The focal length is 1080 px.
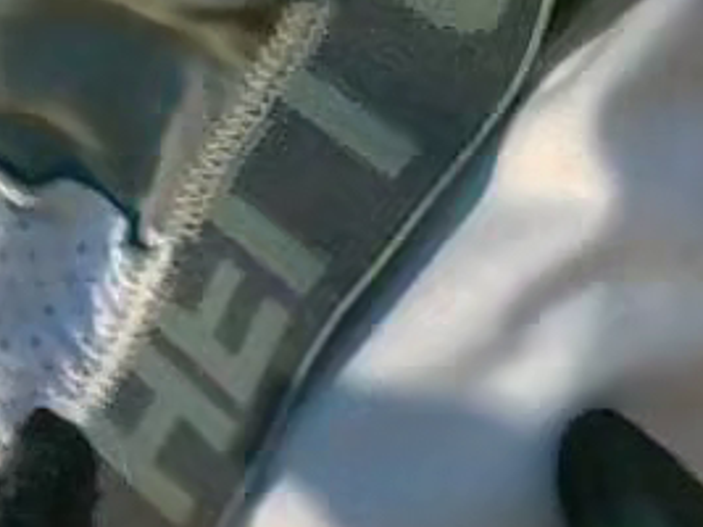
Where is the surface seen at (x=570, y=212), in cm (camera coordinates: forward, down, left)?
(11.4, -0.5, -2.1)

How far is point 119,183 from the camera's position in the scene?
14.4 cm

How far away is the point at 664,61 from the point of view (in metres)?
0.11

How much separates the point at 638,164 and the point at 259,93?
0.05 metres

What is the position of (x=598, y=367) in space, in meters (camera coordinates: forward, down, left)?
(0.112, 0.011, -0.024)

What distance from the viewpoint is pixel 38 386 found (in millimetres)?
152

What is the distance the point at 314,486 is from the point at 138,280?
0.123 feet

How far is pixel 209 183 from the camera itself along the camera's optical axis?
136 millimetres

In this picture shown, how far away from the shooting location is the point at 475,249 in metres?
0.12

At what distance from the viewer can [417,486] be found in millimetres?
116

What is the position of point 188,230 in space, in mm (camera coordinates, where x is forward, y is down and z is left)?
(138, -4, 21)

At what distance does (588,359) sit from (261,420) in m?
0.04

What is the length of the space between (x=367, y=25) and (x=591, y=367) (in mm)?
46

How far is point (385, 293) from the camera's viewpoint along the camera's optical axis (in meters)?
0.12

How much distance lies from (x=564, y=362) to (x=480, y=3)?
0.04 meters

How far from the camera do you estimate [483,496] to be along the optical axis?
11.2 cm

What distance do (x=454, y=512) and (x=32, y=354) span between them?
0.229ft

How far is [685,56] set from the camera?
0.377ft
